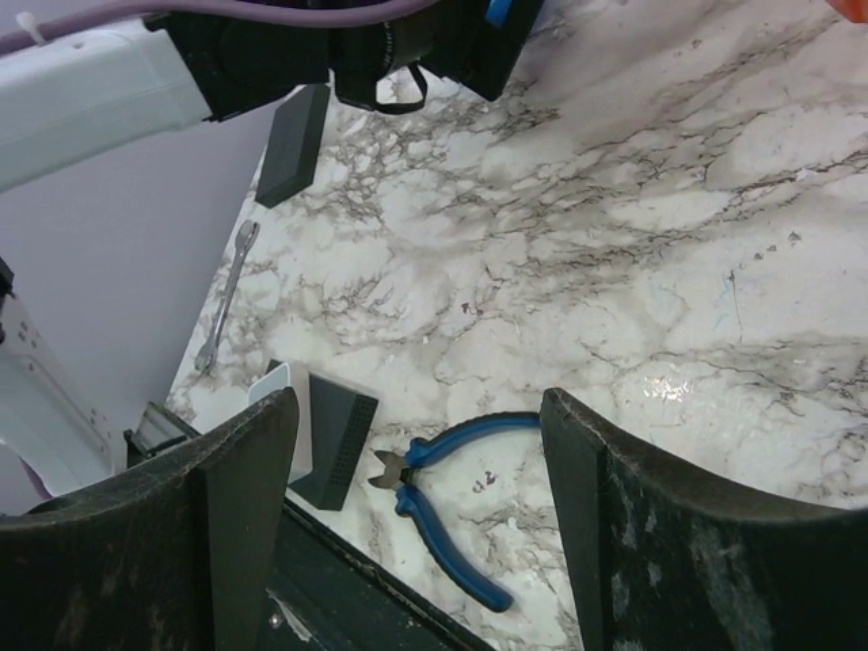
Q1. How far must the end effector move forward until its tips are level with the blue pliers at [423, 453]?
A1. Approx. 98 millimeters

